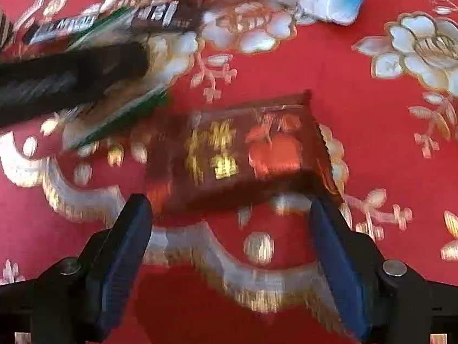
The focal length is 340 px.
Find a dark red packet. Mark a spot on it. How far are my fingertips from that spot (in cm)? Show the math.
Where the fingertips would meet: at (232, 215), depth ≈ 12.9 cm
Dark red packet: at (226, 158), depth ≈ 12.1 cm
Ahead = object depth - fingertip depth = 12.1 - 12.9 = -0.8 cm
Right of the fingertips ≈ -0.2 cm
Down from the fingertips ≈ -2.4 cm
Straight-line distance = √(ahead² + right² + down²) = √((-0.8)² + (-0.2)² + (-2.4)²) = 2.5 cm
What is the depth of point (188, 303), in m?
0.12
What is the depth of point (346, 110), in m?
0.14
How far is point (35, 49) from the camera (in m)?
0.23
